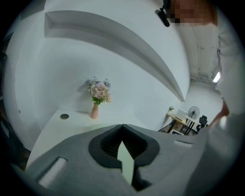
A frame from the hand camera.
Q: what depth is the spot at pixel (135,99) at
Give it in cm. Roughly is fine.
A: 69 centimetres, roughly.
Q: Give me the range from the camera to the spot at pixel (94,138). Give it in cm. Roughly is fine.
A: Roughly 6 centimetres.
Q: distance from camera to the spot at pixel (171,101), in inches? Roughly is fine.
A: Its depth is about 53 inches.
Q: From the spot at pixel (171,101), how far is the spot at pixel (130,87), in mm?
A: About 1523 millimetres.
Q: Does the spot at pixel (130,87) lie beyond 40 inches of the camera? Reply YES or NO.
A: NO
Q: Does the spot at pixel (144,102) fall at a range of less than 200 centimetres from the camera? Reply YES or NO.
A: YES
